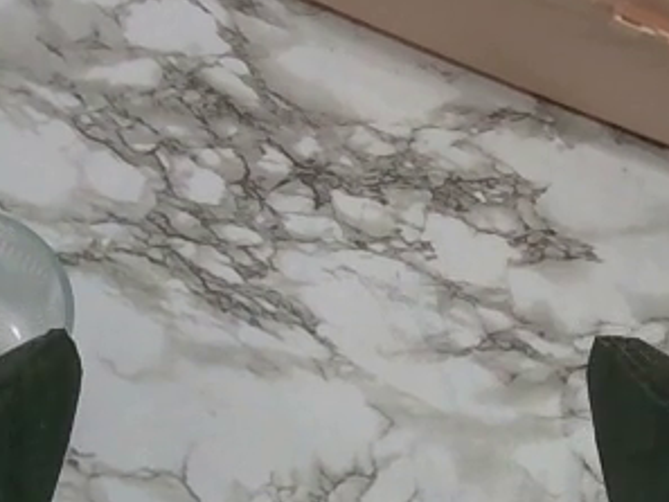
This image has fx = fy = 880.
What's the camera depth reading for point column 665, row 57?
It's about 52.2 cm away.
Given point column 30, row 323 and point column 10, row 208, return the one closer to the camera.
It's point column 30, row 323.
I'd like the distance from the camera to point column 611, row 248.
It's 56.2 cm away.
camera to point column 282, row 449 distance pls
About 41.8 cm.
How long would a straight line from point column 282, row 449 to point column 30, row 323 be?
approx 15.7 cm
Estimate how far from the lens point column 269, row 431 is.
It's 42.0 cm away.
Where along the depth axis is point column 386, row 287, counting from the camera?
I'd say 48.0 cm.
